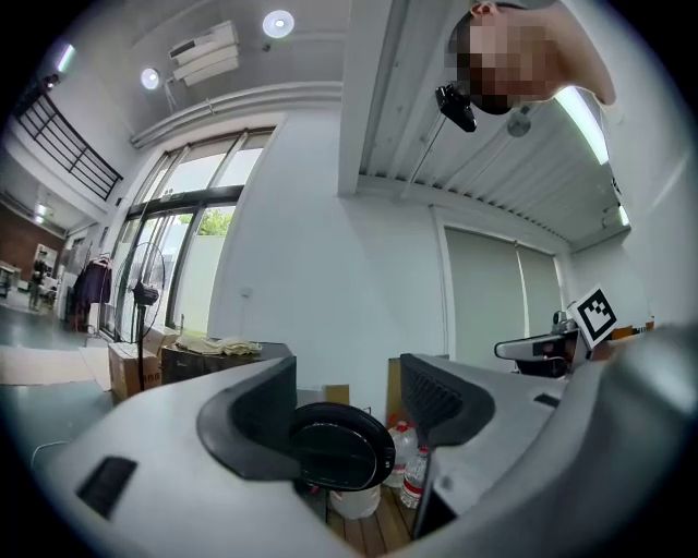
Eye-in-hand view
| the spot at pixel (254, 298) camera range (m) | 1.37 |
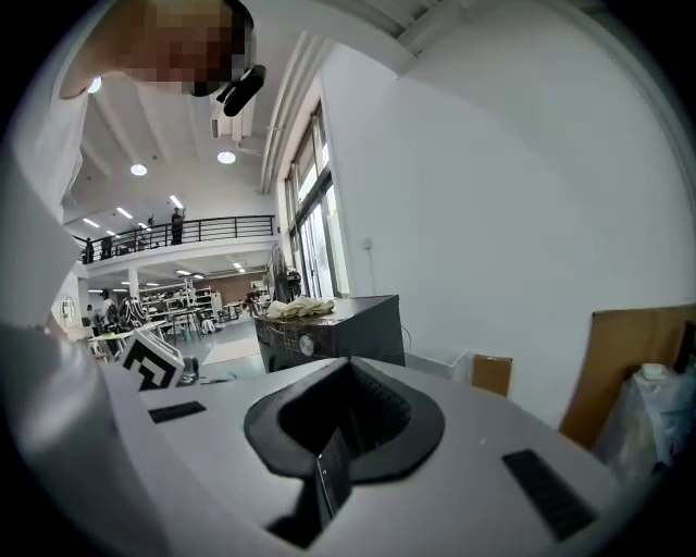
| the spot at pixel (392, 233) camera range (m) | 1.12 |
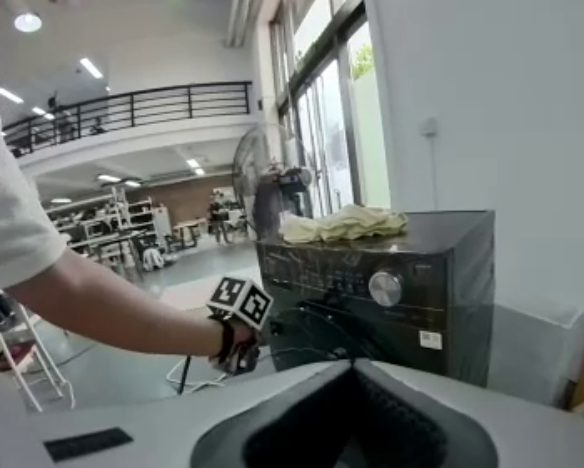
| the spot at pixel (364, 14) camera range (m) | 1.74 |
